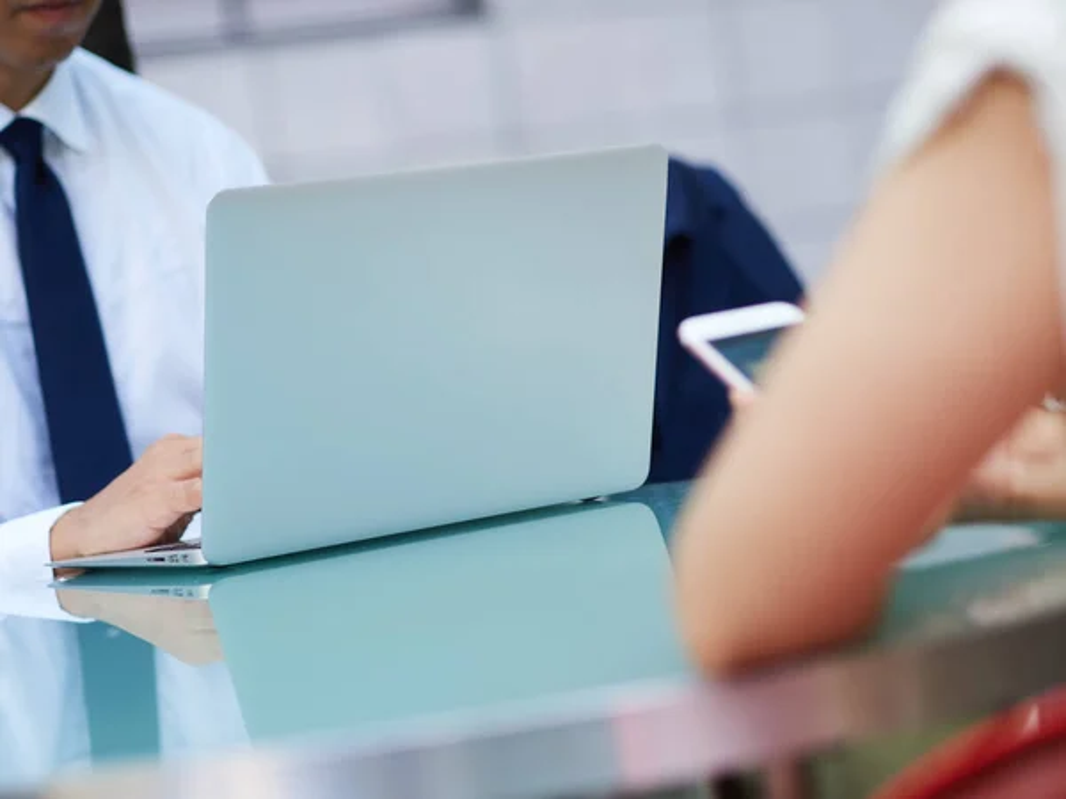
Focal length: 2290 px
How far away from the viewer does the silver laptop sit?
Around 1.31 m.

